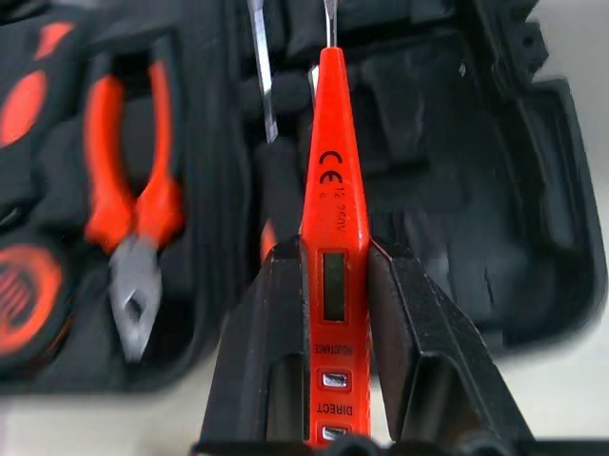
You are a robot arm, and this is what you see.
Looking at the picture, what's the actual width of the slim orange tester seen at (329, 247)? (in cm) Reply in plain English.
Answer: I'd put it at 1.6 cm.
Find the depth of the slim orange tester seen at (329, 247). (in cm) Reply in plain English.
Answer: Depth: 9.0 cm.
Roughly how long would you say the slim orange tester seen at (329, 247) is? (in cm) Reply in plain English.
Answer: It's about 10.4 cm long.
